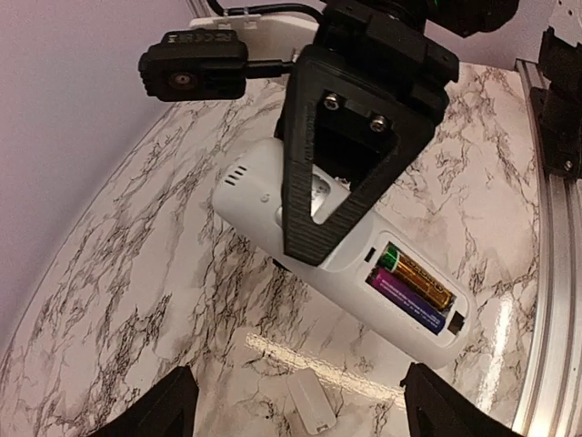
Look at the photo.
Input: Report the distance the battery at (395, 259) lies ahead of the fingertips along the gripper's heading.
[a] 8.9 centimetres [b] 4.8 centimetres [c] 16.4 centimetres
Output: [b] 4.8 centimetres
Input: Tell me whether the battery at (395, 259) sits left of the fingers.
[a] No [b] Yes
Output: [a] No
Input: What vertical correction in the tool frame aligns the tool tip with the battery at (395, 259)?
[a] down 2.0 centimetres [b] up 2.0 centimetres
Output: [b] up 2.0 centimetres
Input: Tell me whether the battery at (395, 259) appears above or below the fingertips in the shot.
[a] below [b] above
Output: [b] above
